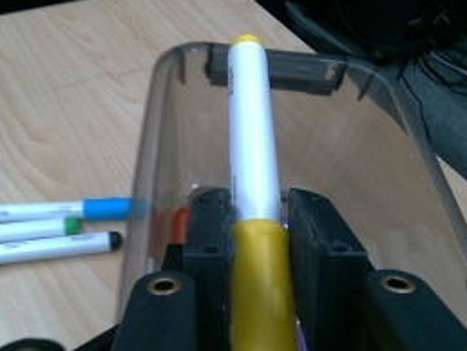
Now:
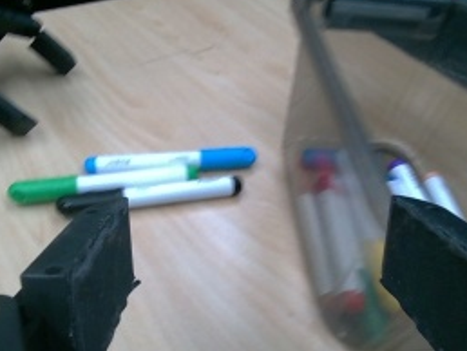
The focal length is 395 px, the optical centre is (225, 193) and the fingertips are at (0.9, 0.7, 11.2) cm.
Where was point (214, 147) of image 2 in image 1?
[101, 197]
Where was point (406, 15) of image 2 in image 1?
[296, 73]
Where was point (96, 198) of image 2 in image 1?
out of view
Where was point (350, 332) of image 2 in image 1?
out of view
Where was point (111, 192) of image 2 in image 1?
out of view
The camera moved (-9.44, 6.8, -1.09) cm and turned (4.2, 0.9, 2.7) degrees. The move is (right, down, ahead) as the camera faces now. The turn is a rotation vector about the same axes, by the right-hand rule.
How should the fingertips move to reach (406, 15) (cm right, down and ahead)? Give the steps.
In image 1: (296, 73)
Lens distortion: small
Corrected for the turn = (296, 73) rotated by (-4.2, -0.9, -2.7) degrees = (283, 101)
Disparity in x = 283 − 406 = -123 px
Pixels from centre = 283 − 225 = 58 px
Depth = (focal length × move right − pixels from centre × move ahead) / disparity = (395 × (-9.44) − 58 × (-1.09)) / (-123) = (-3728.8 − (-63.22)) / (-123) = -3665.58 / (-123) = 29.8 cm
Right of the camera ≈ 13.8 cm
Down from the camera ≈ -13.6 cm
From the fingertips = (right, down, depth) − fingertips = (13.8, -13.6, 29.8) − (0.9, 0.7, 11.2) = (12.9, -14.3, 18.6) cm
Between the fingers? no
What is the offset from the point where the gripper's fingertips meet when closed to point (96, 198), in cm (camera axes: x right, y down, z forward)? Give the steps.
In image 1: out of view, so can't triangulate
Estimated depth ≈ 27.7 cm
Right of the camera = (x − centre x) × depth / focal length = (96 − 225) × 27.7 / 395 = -9.0 cm
Down from the camera = (y − centre y) × depth / focal length = (198 − 193) × 27.7 / 395 = 0.4 cm
From the fingertips = (right, down, depth) − fingertips = (-9.0, 0.4, 27.7) − (0.9, 0.7, 11.2) = (-9.9, -0.3, 16.5) cm
Between the fingers? no
